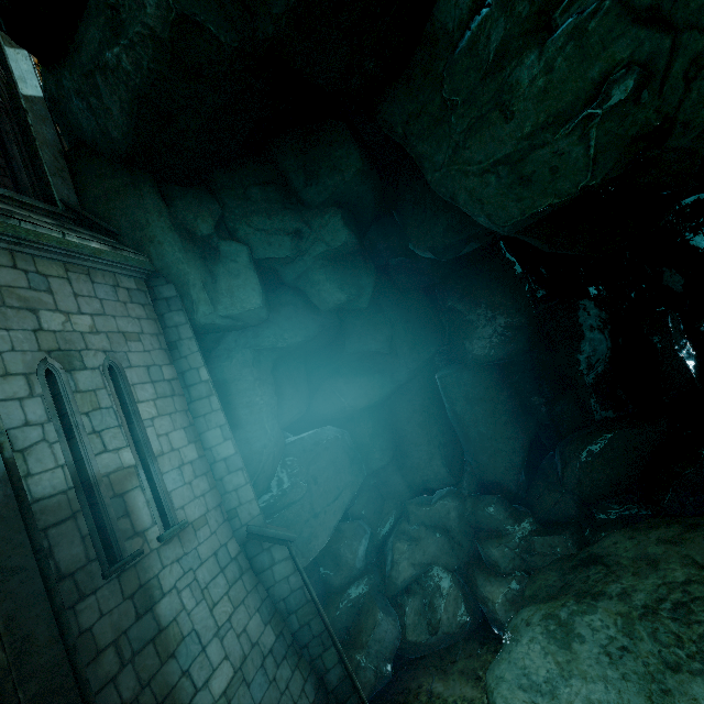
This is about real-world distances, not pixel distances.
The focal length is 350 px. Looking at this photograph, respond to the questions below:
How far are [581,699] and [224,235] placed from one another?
9771mm

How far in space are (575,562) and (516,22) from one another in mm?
9118

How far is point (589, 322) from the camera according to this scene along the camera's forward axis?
1316 centimetres

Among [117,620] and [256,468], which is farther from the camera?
[256,468]

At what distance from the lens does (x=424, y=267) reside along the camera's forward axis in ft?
40.2

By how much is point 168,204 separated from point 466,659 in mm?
16165

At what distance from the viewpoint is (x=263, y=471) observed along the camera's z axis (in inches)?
352

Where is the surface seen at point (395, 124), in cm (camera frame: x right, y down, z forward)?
(94, -494, 765)

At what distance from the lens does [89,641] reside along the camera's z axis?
13.8 feet

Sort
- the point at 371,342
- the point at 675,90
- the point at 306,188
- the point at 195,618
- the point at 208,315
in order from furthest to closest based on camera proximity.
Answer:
the point at 371,342 → the point at 306,188 → the point at 208,315 → the point at 195,618 → the point at 675,90

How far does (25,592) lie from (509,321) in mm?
14654

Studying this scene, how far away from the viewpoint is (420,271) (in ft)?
40.5

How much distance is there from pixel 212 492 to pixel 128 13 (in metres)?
8.01

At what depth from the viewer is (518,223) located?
730 cm

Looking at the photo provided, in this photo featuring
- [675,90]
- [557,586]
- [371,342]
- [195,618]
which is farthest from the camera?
[371,342]

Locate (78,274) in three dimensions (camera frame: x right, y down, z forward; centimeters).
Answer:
(-477, -135, 614)

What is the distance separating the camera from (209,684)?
16.9 ft

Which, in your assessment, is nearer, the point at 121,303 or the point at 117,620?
the point at 117,620

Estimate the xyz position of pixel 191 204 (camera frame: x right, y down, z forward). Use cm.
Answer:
(-363, -335, 798)

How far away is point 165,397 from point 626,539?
8.74m

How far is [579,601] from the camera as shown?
209 inches

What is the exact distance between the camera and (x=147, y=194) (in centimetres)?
759

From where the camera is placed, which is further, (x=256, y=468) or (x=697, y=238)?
(x=697, y=238)
